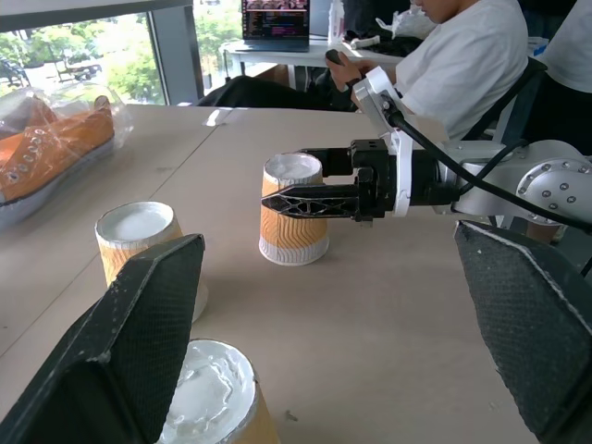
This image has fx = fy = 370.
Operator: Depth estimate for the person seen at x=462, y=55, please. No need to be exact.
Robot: The person seen at x=462, y=55 sits about 33 inches away.
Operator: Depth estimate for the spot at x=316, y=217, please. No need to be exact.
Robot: The spot at x=316, y=217 sits about 11 inches away.
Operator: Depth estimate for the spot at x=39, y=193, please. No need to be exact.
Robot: The spot at x=39, y=193 sits about 15 inches away.
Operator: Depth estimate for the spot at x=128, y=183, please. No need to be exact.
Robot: The spot at x=128, y=183 sits about 18 inches away.
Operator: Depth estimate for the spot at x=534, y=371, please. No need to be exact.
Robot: The spot at x=534, y=371 sits about 3 inches away.
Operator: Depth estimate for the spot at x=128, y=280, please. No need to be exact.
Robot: The spot at x=128, y=280 sits about 3 inches away.
